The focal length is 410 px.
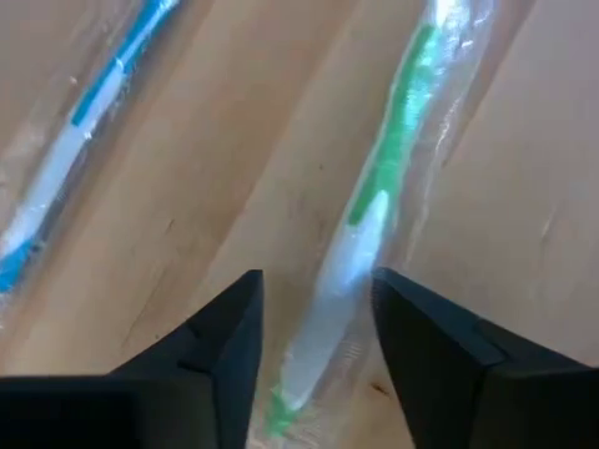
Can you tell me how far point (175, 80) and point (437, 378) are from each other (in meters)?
0.112

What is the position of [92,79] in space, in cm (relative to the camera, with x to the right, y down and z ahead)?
(-6.9, -4.9, 13.3)

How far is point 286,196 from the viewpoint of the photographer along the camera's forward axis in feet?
0.386

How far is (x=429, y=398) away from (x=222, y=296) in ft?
0.151

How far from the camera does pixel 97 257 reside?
126mm

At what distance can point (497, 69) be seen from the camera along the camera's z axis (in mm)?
112

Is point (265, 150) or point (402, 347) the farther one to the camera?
point (265, 150)

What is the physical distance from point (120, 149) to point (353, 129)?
0.074 meters

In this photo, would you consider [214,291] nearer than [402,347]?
No

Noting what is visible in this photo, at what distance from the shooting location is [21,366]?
0.414 feet

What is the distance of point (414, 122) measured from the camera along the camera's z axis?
11.3cm

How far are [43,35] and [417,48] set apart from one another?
12.8 cm

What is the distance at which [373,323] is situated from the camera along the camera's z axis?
0.352ft

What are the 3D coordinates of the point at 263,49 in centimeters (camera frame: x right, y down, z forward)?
(-1.1, -5.4, 12.4)

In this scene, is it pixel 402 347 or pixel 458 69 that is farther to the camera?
pixel 458 69

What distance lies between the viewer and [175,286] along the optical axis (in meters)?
0.120

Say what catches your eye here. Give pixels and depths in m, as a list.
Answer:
- wrapped green brush (371, 206): 0.112 m
- blue brush (79, 139): 0.130 m

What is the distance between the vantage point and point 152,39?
13.1cm
